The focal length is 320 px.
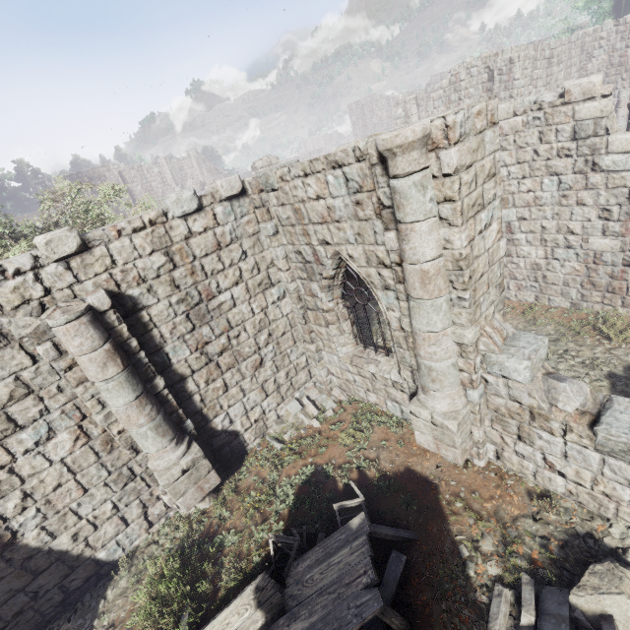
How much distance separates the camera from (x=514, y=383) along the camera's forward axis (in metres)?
5.19

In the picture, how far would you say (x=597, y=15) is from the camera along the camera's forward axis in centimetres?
2722

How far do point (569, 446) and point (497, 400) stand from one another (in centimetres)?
116

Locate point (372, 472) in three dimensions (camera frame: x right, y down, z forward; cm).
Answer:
(132, 361, 720)

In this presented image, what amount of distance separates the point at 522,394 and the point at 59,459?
27.9 feet

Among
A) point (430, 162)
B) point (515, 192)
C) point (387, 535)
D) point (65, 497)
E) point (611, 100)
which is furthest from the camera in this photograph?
point (515, 192)

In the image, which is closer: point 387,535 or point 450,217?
point 450,217

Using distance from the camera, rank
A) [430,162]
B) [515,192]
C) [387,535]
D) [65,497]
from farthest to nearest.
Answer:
[515,192]
[65,497]
[387,535]
[430,162]

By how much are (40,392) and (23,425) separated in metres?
0.63

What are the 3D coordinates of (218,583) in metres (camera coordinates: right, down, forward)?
(-1.90, 5.26, 6.17)

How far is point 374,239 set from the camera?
5.75m

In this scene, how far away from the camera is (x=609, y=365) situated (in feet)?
25.4

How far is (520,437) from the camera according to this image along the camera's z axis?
18.7 feet

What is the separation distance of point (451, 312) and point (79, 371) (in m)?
6.61

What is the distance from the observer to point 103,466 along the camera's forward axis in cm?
659

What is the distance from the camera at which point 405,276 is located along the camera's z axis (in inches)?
199

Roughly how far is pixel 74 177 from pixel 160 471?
138 feet

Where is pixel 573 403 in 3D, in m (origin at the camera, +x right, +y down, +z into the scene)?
(3.95, 1.35, 4.81)

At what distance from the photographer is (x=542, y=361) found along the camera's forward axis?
5238 mm

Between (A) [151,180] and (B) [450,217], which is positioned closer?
(B) [450,217]

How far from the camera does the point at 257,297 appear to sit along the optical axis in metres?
8.19

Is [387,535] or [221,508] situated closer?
[387,535]

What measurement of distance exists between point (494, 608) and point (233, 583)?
175 inches
